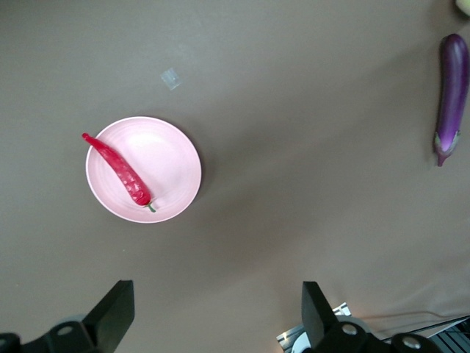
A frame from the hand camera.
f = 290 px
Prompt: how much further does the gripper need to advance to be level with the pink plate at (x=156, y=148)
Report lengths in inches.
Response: ~14.0 in

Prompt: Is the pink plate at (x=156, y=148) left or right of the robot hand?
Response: left

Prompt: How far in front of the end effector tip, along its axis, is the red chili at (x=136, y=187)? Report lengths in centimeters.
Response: ~34.6 cm

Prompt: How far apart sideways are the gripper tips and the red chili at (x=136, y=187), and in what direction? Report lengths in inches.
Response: left by 6.7 in

